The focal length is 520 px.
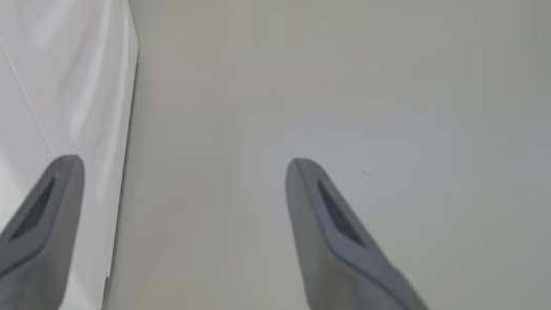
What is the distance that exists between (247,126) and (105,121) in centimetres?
15.5

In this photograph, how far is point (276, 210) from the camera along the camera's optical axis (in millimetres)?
484

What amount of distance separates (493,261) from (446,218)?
4.6 centimetres

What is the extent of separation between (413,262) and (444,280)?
24mm

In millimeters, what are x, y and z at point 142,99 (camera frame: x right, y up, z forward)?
(-150, 62, 571)

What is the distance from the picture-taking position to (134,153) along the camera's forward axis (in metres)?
0.526

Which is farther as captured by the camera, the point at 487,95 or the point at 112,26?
the point at 487,95

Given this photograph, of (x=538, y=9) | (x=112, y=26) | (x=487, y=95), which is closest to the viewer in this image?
(x=112, y=26)

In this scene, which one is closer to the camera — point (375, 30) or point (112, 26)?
point (112, 26)

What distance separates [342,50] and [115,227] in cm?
32.7

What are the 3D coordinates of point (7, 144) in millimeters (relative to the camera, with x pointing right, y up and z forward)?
(-141, 4, 256)

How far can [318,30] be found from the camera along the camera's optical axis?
63.6 centimetres

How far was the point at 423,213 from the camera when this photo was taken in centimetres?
47.9

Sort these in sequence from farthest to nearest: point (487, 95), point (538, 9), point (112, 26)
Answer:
point (538, 9)
point (487, 95)
point (112, 26)

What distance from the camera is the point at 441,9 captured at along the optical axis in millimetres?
650

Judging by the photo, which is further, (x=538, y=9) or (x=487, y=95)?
(x=538, y=9)

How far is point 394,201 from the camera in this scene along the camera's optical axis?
1.593ft

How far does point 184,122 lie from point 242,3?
0.215 meters

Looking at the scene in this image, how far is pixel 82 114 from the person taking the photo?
38.3 cm

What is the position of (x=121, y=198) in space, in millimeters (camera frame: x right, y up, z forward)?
(-148, -44, 492)

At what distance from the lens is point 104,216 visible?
0.431 m

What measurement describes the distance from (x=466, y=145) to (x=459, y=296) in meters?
0.151

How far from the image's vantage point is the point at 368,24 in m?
0.639
